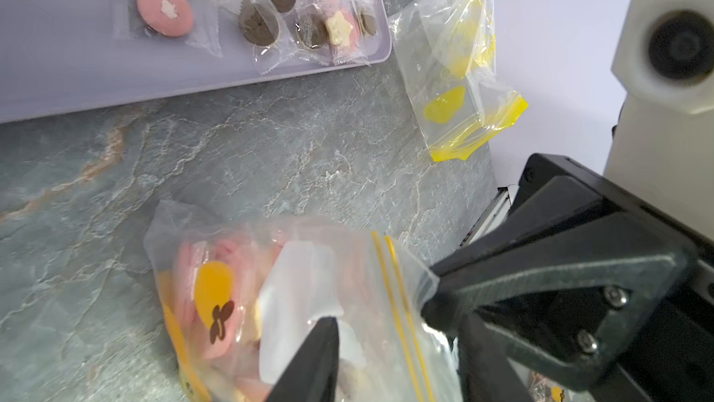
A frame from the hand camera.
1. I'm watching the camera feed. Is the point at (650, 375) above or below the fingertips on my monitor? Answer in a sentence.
In the photo, the point at (650, 375) is below the fingertips.
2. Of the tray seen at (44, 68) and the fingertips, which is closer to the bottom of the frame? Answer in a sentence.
The fingertips are closer to the bottom edge than the tray seen at (44, 68).
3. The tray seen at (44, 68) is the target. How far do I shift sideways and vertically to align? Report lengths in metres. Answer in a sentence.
The sideways and vertical offset from the gripper's axis to the tray seen at (44, 68) is 0.181 meters to the left and 0.054 meters up.
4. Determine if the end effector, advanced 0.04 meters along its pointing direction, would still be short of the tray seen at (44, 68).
yes
